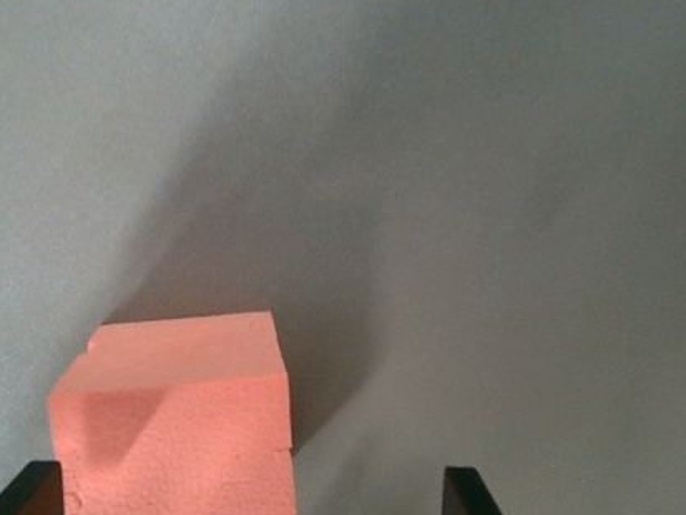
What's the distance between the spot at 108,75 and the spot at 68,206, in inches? approximately 1.7 inches
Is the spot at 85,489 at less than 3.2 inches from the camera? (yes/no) no
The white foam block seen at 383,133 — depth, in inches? I can't tell, because I don't see any white foam block.
